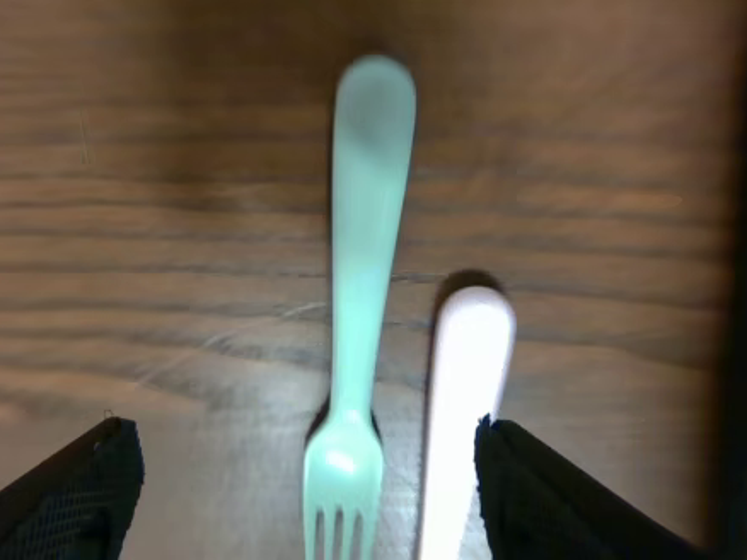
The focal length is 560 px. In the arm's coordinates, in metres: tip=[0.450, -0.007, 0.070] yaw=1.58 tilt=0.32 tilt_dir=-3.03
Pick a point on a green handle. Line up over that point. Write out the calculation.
Green handle: pixel (376, 91)
Spot straight below the gripper: (308, 326)
Offset right in the picture ≈ 0.019 m
Offset up in the picture ≈ 0.070 m
Picture right, in the arm's axes = (cos(yaw), sin(yaw)) = (cos(1.58), sin(1.58)) = (-0.009, 1.000)
Picture up, in the arm's axes = (-sin(yaw), cos(yaw)) = (-1.000, -0.009)
Move = offset right × picture right + offset up × picture up = 0.019 × (-0.009, 1.000) + 0.070 × (-1.000, -0.009) = (-0.070, 0.018) m
New position = tip + move = (0.450, -0.007) + (-0.070, 0.018) = (0.380, 0.011) m
Distance to move = √((-0.070)² + 0.018²) = 0.072 m
Lined up already (within 0.02 m)? 0.072 ≥ 0.02, so no
